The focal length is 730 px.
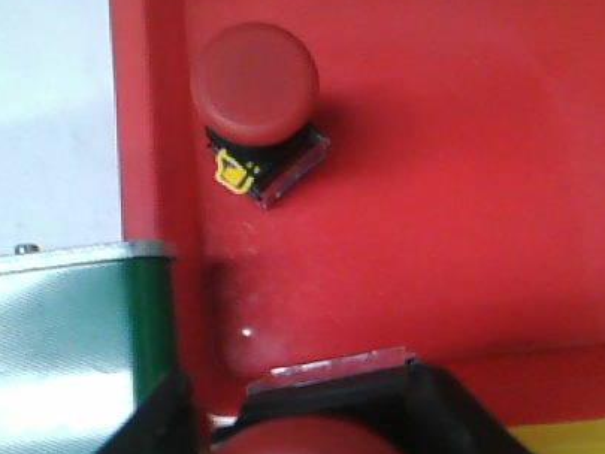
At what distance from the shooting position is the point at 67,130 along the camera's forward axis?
305mm

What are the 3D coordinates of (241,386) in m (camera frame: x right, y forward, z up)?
(-0.023, 0.272, -0.059)

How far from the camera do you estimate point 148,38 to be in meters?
0.279

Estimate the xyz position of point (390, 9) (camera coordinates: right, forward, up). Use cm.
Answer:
(3.7, 30.9, 9.1)

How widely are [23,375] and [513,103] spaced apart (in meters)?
0.209

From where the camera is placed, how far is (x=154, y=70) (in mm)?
278

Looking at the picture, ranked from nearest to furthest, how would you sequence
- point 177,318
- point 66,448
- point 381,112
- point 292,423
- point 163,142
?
point 292,423
point 66,448
point 177,318
point 163,142
point 381,112

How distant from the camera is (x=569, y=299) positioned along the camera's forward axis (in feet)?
0.916

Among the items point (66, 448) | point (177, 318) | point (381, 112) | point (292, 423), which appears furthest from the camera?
point (381, 112)

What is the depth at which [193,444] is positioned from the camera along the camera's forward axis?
102mm

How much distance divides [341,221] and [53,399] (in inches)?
5.03

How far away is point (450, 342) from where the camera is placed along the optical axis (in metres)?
0.277

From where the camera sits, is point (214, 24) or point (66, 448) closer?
point (66, 448)

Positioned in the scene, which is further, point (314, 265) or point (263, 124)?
point (314, 265)

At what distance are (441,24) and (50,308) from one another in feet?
0.632

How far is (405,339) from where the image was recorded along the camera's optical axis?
0.913 feet

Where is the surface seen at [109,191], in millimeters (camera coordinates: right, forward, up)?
(-78, 297, 14)

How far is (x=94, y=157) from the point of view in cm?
30.1

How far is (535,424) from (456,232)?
3.02 inches

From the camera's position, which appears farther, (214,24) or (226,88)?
(214,24)

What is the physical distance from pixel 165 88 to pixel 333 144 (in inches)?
2.76

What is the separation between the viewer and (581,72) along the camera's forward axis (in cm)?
30.1
